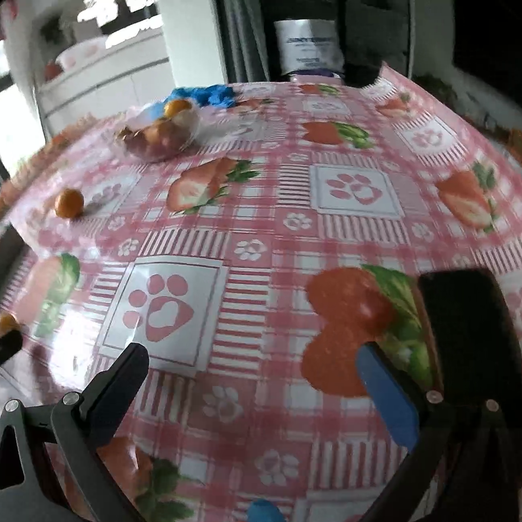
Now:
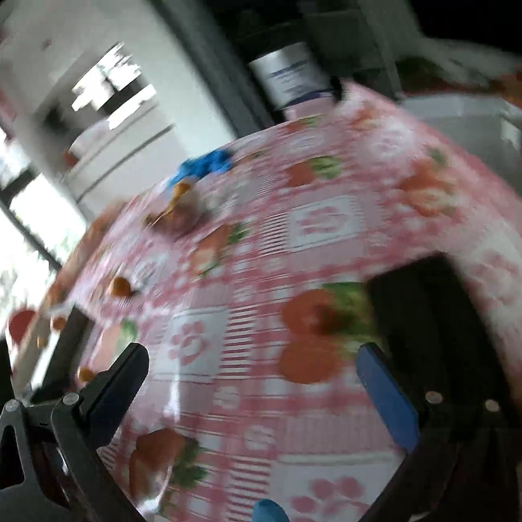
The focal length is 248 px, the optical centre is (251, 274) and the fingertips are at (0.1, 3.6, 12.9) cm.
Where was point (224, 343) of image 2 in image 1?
[219, 317]
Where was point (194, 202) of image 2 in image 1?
[189, 124]
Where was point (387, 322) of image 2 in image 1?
[443, 333]
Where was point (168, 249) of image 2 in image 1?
[141, 172]
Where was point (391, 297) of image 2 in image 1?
[451, 305]
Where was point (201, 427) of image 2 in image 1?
[181, 445]
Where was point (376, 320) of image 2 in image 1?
[431, 328]
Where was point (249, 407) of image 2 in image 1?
[261, 424]
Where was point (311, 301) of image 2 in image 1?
[350, 283]
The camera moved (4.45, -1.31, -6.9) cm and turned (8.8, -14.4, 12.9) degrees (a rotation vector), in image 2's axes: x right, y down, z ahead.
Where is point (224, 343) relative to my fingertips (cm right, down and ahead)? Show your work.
In image 1: (219, 317)
Lens distortion: small
Without the rotation = (219, 317) rotated by (-8.8, 14.4, -12.9) degrees = (297, 357)
Parallax in x = 297 - 224 = 73 px
Pixels from centre = 297 - 251 = 46 px
Depth = (focal length × move right - pixels from centre × move ahead) / parallax = (248 × 4.45 - 46 × (-6.9)) / 73 = (1103.6 - (-317.4)) / 73 = 1421 / 73 = 19.5 cm
Right of the camera = (x - centre x) × depth / focal length = (224 - 251) × 19.5 / 248 = -2.1 cm
Down from the camera = (y - centre y) × depth / focal length = (343 - 274) × 19.5 / 248 = 5.4 cm
From the fingertips = (right, down, depth) - fingertips = (-2.1, 5.4, 19.5) - (0.1, 3.6, 12.9) = (-2.2, 1.8, 6.6) cm
Between the fingers? no
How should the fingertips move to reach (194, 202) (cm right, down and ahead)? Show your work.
In image 1: (189, 124)
Lens distortion: too large to triangulate
Estimated depth ≈ 34.3 cm
Right of the camera ≈ -8.3 cm
Down from the camera ≈ -10.6 cm
From the fingertips = (right, down, depth) - fingertips = (-8.3, -10.6, 34.3) - (0.1, 3.6, 12.9) = (-8.4, -14.2, 21.4) cm
Between the fingers? no
